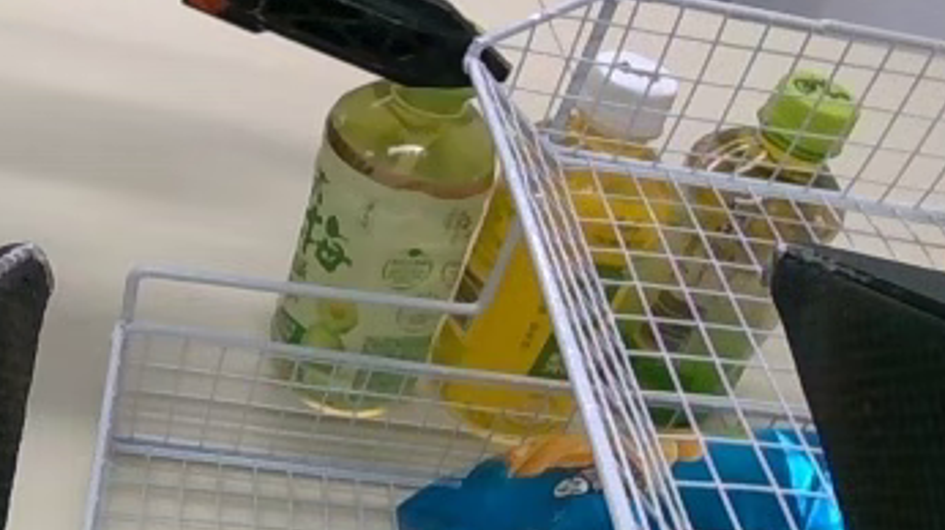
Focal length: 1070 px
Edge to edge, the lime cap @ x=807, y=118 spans 3 centimetres.
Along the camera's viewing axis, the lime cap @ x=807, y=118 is 35 centimetres out.
